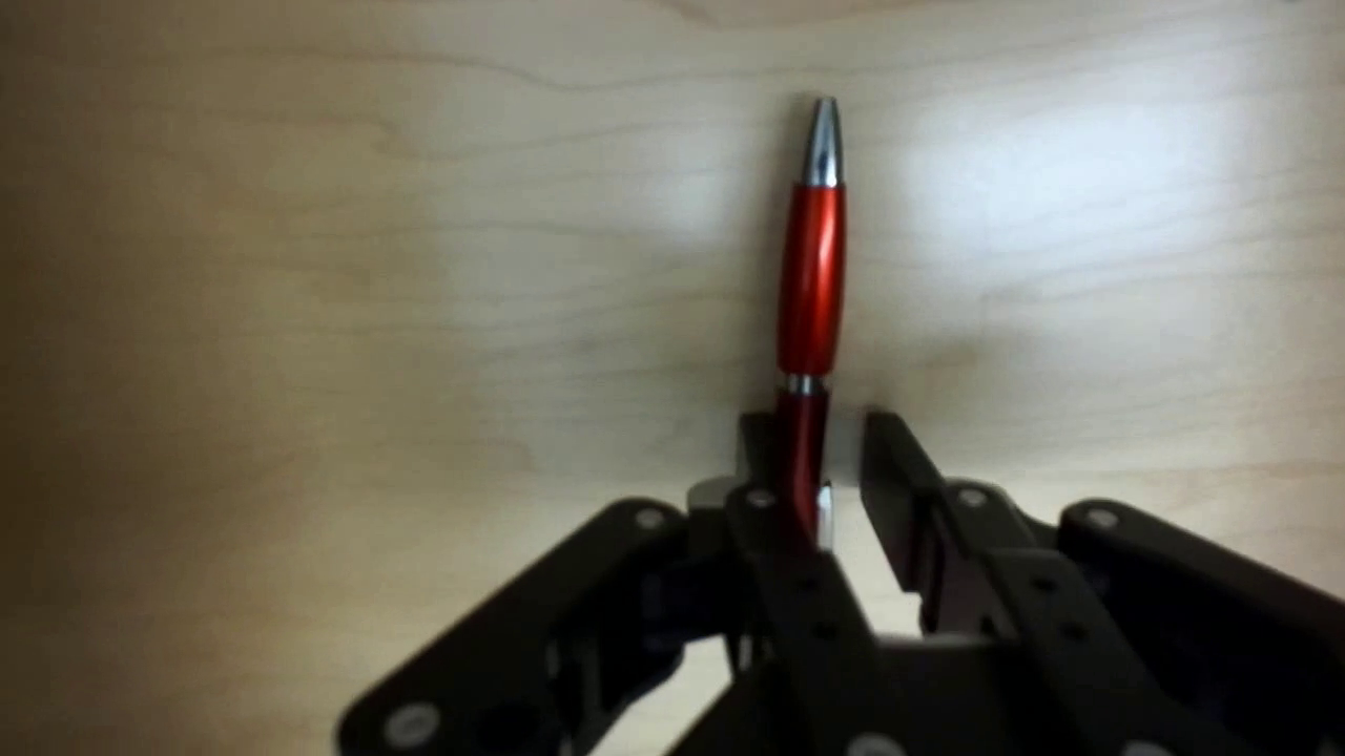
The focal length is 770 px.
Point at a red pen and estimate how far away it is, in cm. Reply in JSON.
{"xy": [814, 243], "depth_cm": 15.0}
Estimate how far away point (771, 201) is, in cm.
15.7
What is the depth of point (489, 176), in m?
0.160
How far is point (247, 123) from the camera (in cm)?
15.9
